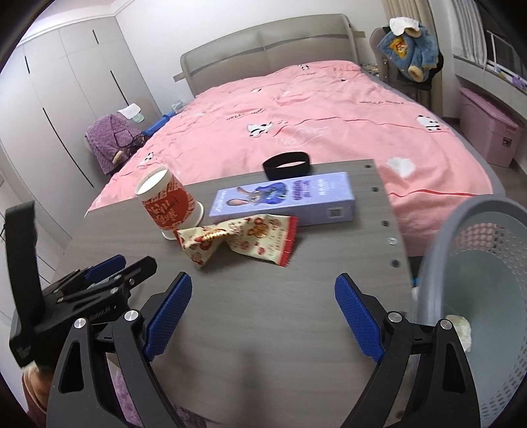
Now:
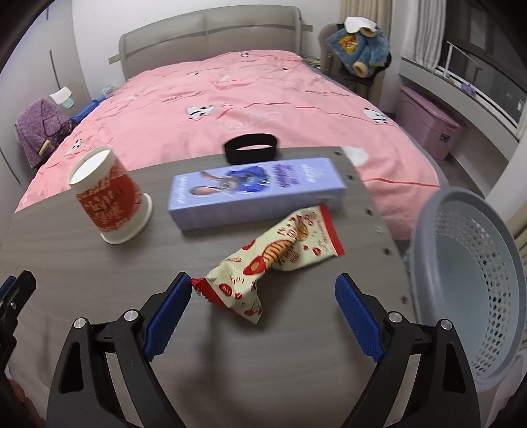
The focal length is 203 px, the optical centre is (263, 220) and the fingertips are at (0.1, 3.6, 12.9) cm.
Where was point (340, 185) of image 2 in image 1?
[349, 197]
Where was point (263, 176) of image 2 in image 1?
[283, 191]
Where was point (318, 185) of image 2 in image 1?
[327, 197]
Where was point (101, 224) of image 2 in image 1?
[161, 224]
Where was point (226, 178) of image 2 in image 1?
[254, 193]
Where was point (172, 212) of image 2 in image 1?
[212, 217]
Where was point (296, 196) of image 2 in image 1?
[306, 207]
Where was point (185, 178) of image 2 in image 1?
[225, 192]
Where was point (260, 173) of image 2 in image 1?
[281, 188]
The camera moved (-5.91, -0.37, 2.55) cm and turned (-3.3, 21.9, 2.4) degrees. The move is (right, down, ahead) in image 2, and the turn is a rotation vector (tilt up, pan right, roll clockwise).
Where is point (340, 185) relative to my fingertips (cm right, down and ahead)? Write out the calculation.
Same point in image 1: (349, 197)
Lens distortion: small
Corrected for the turn = (349, 197) rotated by (3.3, -21.9, -2.4) degrees = (266, 185)
Parallax in x = 266 - 340 = -74 px
Pixels from centre = 266 - 263 = 3 px
Depth = (focal length * move right - pixels from centre * move ahead) / parallax = (203 * (-5.91) - 3 * 2.55) / (-74) = (-1199.73 - 7.65) / (-74) = -1207.38 / (-74) = 16.3 cm
Right of the camera: about 6.6 cm
Down from the camera: about -3.0 cm
Offset = (right, down, depth) - fingertips = (6.6, -3.0, 16.3) - (0.1, 3.6, 12.9) = (6.5, -6.6, 3.4) cm
Between the fingers? no
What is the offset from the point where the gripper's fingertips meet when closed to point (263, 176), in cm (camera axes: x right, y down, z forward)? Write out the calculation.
Same point in image 1: (283, 191)
Lens distortion: small
Corrected for the turn = (283, 191) rotated by (3.3, -21.9, -2.4) degrees = (202, 178)
Parallax in x = 202 - 263 = -61 px
Pixels from centre = 202 - 263 = -61 px
Depth = (focal length * move right - pixels from centre * move ahead) / parallax = (203 * (-5.91) - (-61) * 2.55) / (-61) = (-1199.73 - (-155.55)) / (-61) = -1044.18 / (-61) = 17.1 cm
Right of the camera = (x - centre x) * depth / focal length = (263 - 263) * 17.1 / 203 = 0.0 cm
Down from the camera = (y - centre y) * depth / focal length = (176 - 220) * 17.1 / 203 = -3.7 cm
Offset = (right, down, depth) - fingertips = (0.0, -3.7, 17.1) - (0.1, 3.6, 12.9) = (-0.1, -7.3, 4.2) cm
Between the fingers? no
